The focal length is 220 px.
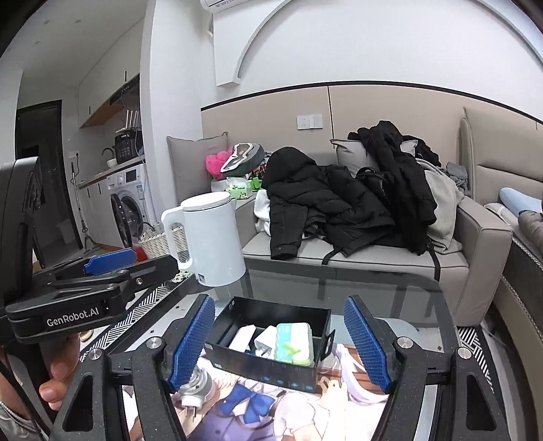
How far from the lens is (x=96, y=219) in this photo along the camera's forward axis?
204.7 cm

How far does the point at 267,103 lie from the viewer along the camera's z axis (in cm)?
143.3

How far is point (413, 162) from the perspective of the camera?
2.478ft

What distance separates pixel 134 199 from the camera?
1.431 m

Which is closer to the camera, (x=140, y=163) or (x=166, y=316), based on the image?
(x=166, y=316)

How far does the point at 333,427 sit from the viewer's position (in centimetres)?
18.2

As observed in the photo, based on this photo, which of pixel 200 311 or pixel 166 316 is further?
pixel 166 316

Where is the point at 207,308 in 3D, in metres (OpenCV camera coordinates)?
(-0.032, 0.043, 0.102)

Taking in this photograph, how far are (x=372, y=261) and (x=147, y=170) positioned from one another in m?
1.452

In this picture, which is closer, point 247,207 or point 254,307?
point 254,307

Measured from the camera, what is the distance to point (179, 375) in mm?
60

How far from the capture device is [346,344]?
1.053ft

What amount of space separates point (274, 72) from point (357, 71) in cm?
57.9

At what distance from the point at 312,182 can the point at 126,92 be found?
188.8 cm

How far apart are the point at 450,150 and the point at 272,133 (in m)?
1.217

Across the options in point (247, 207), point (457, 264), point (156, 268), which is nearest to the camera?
point (156, 268)

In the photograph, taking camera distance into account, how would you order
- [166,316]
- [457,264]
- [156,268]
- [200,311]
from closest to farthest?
[200,311], [156,268], [166,316], [457,264]

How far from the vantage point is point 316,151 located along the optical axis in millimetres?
1406

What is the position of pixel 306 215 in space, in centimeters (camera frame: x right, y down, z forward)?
(15.3, -2.3, 95.8)

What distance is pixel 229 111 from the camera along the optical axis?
1555 millimetres

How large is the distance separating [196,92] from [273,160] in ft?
3.443

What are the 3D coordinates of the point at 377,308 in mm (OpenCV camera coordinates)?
(222, 181, 402)

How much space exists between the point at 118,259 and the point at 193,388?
19.1 cm
